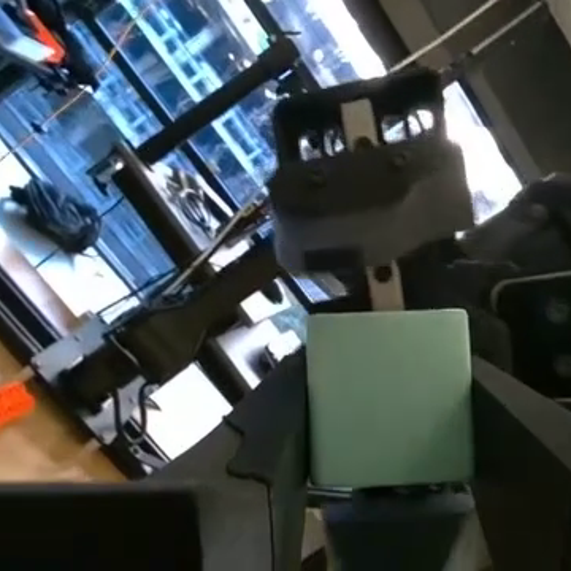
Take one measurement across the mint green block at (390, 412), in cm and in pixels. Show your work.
Physical span ≈ 3.0 cm
Edges: (387, 313), (393, 484)
Span in pixels = √((393 - 387)² + (484 - 313)²) = 171 px
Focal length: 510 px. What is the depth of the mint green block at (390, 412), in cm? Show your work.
Depth = focal length × physical span / span in pixels = 510 × 3.0 / 171 = 8.9 cm
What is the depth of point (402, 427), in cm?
8.8
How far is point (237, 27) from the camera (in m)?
3.186
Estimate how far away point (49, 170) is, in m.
3.074
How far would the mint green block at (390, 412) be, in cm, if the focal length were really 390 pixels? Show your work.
Depth = focal length × physical span / span in pixels = 390 × 3.0 / 171 = 6.8 cm
